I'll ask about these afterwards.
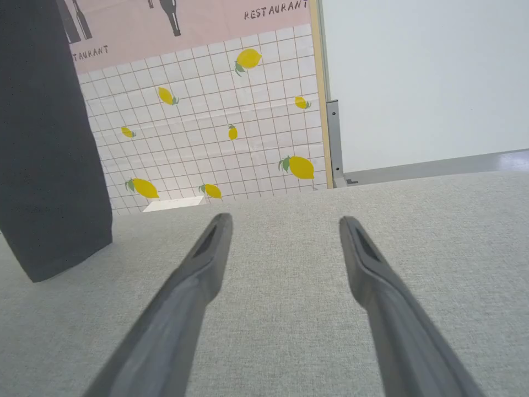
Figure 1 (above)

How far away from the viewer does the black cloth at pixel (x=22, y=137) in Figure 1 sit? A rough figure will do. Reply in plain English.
About 11 inches.

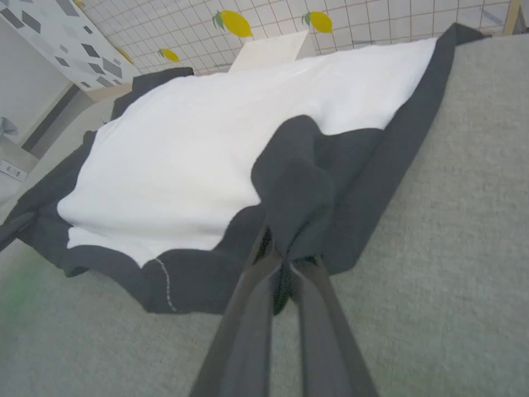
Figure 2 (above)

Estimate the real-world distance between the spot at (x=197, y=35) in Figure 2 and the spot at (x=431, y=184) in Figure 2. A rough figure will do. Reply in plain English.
approx 38 inches

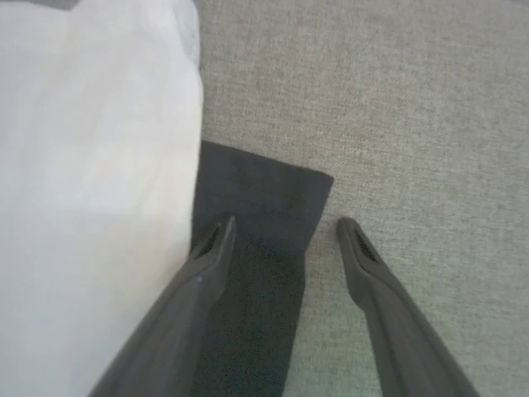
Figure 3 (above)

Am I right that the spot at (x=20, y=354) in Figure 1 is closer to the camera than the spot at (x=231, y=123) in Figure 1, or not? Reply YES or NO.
YES.

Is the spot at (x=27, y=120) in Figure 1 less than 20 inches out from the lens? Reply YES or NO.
YES.

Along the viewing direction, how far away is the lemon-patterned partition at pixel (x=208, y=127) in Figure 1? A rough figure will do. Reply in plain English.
Around 35 inches.

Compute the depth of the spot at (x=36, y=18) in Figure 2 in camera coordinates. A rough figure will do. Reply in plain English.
The spot at (x=36, y=18) in Figure 2 sits about 43 inches away.

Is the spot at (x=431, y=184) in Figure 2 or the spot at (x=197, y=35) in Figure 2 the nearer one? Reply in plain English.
The spot at (x=431, y=184) in Figure 2 is the nearer one.

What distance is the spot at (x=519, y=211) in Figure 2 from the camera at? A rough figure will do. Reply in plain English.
I'd estimate 5 inches.

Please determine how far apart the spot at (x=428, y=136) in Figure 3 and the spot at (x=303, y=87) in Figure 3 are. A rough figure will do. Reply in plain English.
Looks like 2 inches.

